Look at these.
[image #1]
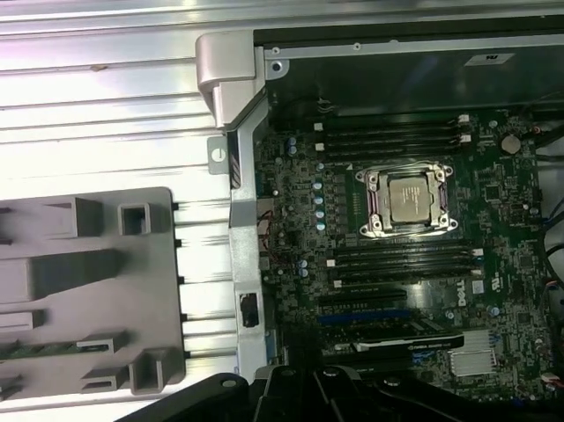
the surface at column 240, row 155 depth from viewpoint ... 0.224 meters
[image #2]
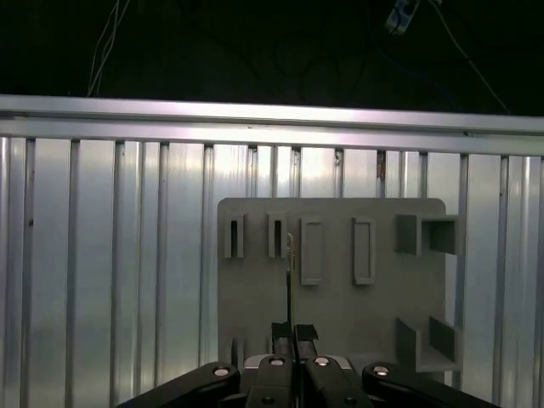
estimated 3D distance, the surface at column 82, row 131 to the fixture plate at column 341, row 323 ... 0.290 meters
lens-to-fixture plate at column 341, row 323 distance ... 0.303 meters
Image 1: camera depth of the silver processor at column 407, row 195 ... 0.354 meters
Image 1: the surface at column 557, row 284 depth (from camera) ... 0.350 meters
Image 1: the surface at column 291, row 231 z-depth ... 0.356 meters
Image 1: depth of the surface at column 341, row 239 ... 0.358 meters
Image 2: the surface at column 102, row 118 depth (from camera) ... 0.303 meters
